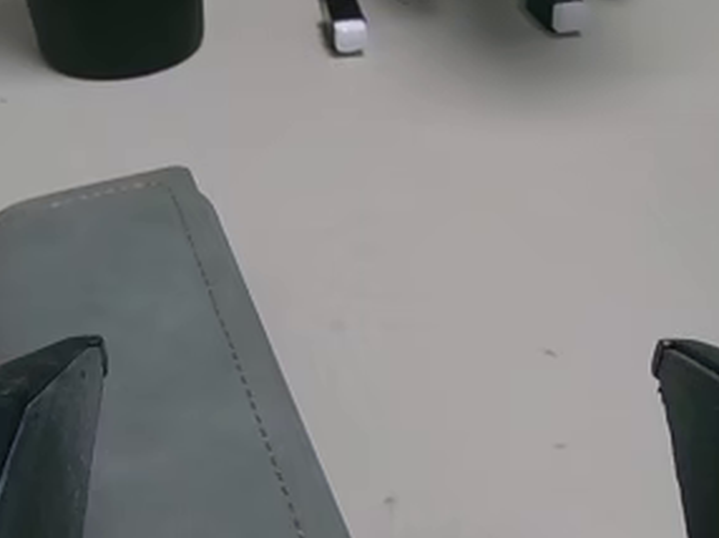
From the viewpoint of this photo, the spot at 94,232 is twenty-two centimetres away.
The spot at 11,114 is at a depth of thirty-two centimetres.
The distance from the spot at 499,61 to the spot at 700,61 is seven centimetres.
